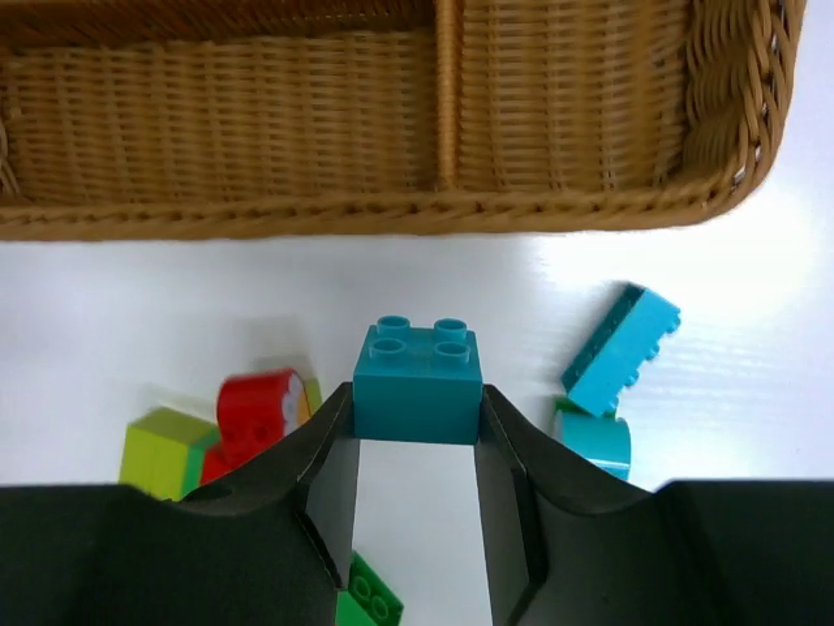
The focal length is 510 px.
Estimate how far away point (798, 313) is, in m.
0.254
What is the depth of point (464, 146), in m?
0.255
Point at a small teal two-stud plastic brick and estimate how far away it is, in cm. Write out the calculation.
Location: (418, 384)
Edge pixels: (353, 376), (481, 382)
Size in the image = √((481 − 353)² + (382 − 376)²) = 128 px
True size ≈ 3.2 cm
Distance = focal length × true size / size in the image = 510 × 3.2 / 128 = 12.8 cm
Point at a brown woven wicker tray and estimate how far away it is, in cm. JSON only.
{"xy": [175, 118], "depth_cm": 27.6}
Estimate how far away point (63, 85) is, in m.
0.278
